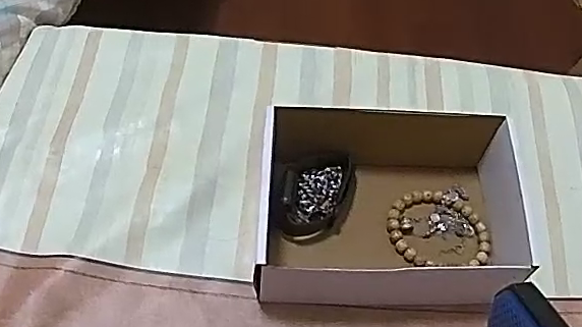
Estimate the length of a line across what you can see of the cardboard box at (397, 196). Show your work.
Real size ~ 13.6 cm
Endpoints: (394, 308), (401, 112)
Size in pixels = sqrt((401 - 394)**2 + (308 - 112)**2) = 196 px
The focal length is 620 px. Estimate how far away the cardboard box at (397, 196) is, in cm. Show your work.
Depth = focal length * real size / size in pixels = 620 * 13.6 / 196 = 43.0 cm
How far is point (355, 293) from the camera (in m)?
0.383
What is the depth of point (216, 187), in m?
0.465
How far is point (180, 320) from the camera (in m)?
0.403
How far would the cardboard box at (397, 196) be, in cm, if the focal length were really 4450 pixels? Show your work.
Depth = focal length * real size / size in pixels = 4450 * 13.6 / 196 = 308.8 cm
